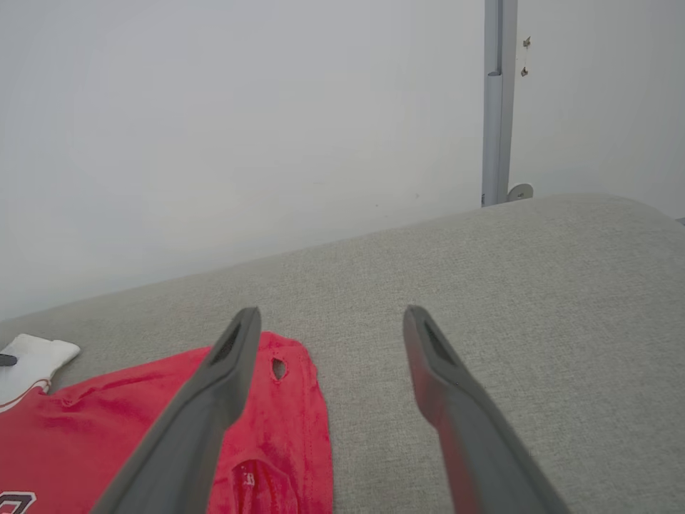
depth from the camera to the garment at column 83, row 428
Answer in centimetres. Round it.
27 cm
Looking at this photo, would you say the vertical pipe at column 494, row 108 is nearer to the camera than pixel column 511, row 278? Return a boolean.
false
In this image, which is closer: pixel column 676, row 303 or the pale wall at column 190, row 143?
pixel column 676, row 303
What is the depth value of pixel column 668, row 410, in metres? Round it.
0.20 m
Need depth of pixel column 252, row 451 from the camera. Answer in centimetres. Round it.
21 cm
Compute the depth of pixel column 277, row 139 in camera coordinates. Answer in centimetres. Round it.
51 cm
